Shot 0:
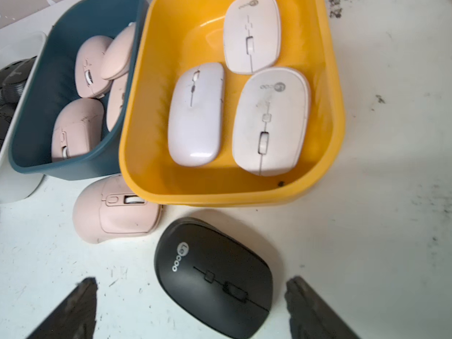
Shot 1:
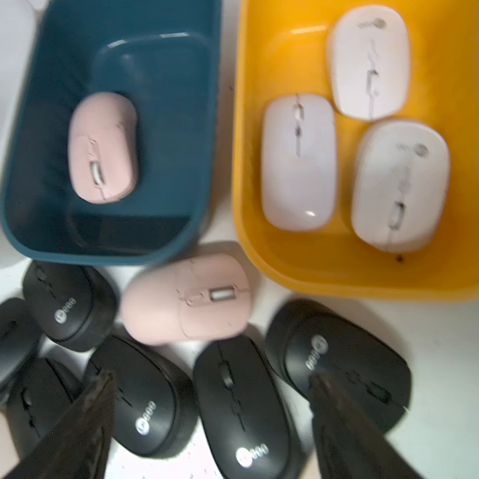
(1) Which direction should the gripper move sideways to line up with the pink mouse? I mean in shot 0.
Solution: left
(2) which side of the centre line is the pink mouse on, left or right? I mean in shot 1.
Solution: left
